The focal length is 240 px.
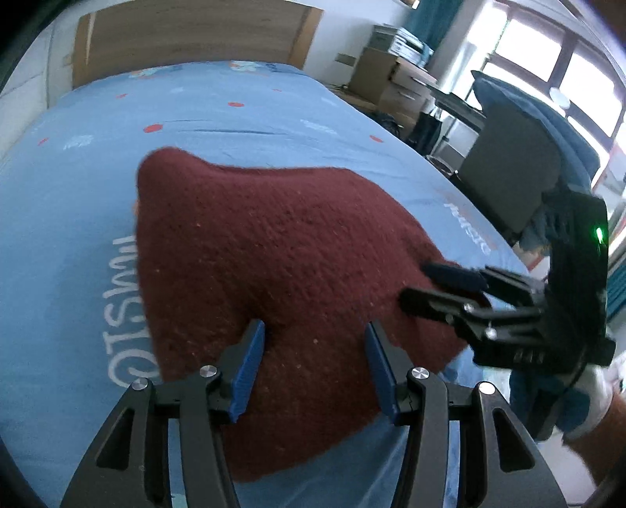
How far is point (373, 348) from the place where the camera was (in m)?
0.11

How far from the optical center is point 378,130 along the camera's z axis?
0.69 metres

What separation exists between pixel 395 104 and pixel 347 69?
47.4cm

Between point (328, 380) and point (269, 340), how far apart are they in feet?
0.12

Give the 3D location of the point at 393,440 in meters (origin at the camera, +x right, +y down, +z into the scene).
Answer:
(0.065, 0.155, 0.155)

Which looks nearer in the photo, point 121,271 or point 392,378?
point 392,378

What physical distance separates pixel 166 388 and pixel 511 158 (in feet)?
3.50

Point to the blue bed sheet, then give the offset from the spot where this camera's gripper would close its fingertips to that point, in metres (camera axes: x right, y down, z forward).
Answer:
[234, 117], offset (-0.189, -0.363, 0.326)

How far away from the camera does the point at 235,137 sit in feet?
1.30

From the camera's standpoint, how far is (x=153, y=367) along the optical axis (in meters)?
0.14

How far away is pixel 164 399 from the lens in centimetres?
6.1

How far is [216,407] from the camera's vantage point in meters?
0.06

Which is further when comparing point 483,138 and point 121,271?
point 483,138

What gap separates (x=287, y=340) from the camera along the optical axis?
0.12 meters

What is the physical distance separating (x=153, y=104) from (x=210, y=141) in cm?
31.8

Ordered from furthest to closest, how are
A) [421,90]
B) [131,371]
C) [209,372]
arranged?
[421,90] > [131,371] > [209,372]

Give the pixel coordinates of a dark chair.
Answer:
[520,156]

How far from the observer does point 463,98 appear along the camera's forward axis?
4.241 feet

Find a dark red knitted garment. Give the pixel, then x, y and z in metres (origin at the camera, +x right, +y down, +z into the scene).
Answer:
[273,273], at (-0.025, 0.008, 0.136)

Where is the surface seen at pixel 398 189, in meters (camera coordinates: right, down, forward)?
(0.160, -0.141, 0.443)
